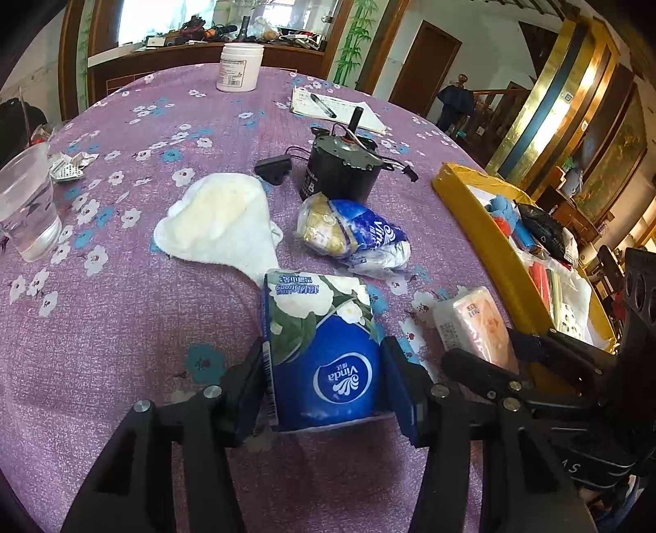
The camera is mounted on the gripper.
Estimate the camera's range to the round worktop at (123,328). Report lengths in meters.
0.106
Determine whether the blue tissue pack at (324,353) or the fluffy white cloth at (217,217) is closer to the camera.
blue tissue pack
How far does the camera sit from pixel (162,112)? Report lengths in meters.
0.274
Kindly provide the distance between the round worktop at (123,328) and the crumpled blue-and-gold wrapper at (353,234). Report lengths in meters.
0.150
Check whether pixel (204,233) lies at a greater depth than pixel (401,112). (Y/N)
N
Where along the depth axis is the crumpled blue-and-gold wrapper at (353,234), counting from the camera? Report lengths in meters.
0.153
